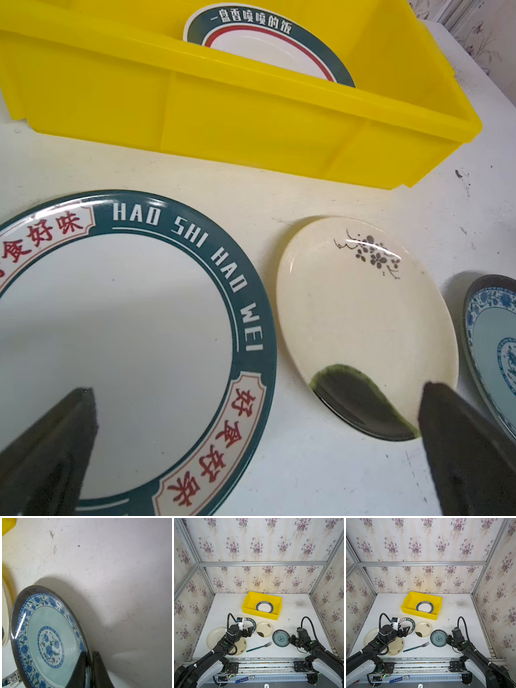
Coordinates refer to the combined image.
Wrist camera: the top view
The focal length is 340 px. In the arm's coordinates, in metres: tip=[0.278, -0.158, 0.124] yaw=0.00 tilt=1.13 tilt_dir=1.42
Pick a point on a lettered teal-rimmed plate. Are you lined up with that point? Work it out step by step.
Lettered teal-rimmed plate: pixel (79, 333)
Spot straight below the gripper: (193, 441)
Offset right in the picture ≈ -0.069 m
Offset up in the picture ≈ 0.047 m
Picture right, in the arm's axes = (cos(yaw), sin(yaw)) = (cos(0.00), sin(0.00)) = (1.000, 0.000)
Picture up, in the arm's axes = (-sin(yaw), cos(yaw)) = (0.000, 1.000)
Move = offset right * picture right + offset up * picture up = -0.069 * (1.000, 0.000) + 0.047 * (0.000, 1.000) = (-0.069, 0.047) m
New position = tip + move = (0.278, -0.158) + (-0.069, 0.047) = (0.209, -0.111) m
Distance to move = sqrt((-0.069)^2 + 0.047^2) = 0.083 m
Lined up (within 0.02 m)? 0.083 >= 0.02, so no
